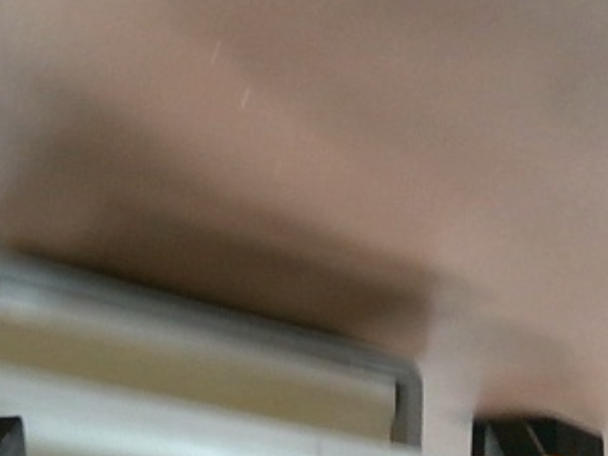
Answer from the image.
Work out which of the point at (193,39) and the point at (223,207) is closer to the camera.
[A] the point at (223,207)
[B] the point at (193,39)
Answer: [B] the point at (193,39)
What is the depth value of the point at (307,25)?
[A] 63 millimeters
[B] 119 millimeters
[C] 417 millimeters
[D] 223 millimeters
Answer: [D] 223 millimeters
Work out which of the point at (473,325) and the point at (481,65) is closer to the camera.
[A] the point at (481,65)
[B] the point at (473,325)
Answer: [A] the point at (481,65)
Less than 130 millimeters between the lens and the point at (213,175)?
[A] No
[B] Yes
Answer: [A] No
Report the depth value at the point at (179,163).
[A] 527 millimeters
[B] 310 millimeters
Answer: [B] 310 millimeters
